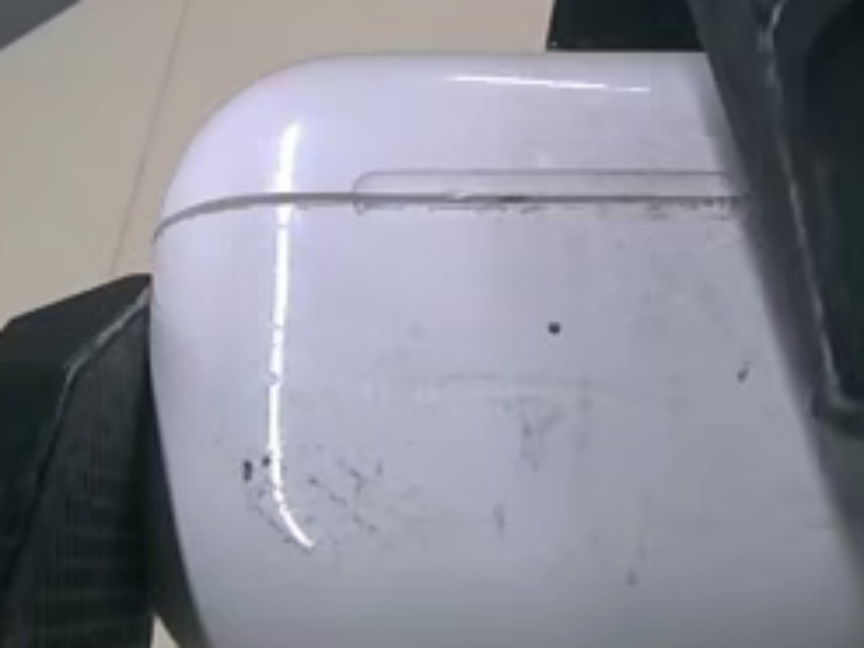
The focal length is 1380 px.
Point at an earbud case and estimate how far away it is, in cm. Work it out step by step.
Position in the image: (533, 404)
Opposite edges: (156, 401), (803, 389)
Apparent span = √((803 − 156)² + (401 − 389)²) = 647 px
Physical span ≈ 3.8 cm
Distance from the camera = focal length × physical span / apparent span = 1380 × 3.8 / 647 = 8.1 cm
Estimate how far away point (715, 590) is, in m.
0.075
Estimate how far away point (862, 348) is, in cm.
7.3
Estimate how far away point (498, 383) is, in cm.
7.9
